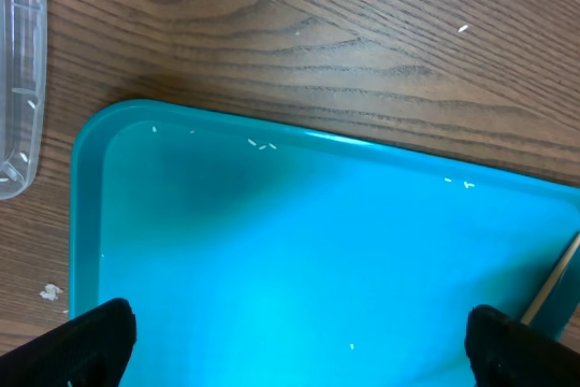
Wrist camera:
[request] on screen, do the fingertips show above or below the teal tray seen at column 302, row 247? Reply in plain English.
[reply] In the 2D image, the fingertips are below the teal tray seen at column 302, row 247.
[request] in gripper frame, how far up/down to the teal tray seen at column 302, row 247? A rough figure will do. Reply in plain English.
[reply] For the arm to point straight at the teal tray seen at column 302, row 247, its up/down shift in the tool frame is 8cm down.
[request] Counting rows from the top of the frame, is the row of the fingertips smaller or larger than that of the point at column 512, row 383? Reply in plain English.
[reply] The row number is smaller for the fingertips.
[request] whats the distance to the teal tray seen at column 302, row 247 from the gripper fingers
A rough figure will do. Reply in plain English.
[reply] The teal tray seen at column 302, row 247 is located 18cm from the end effector's fingertips.
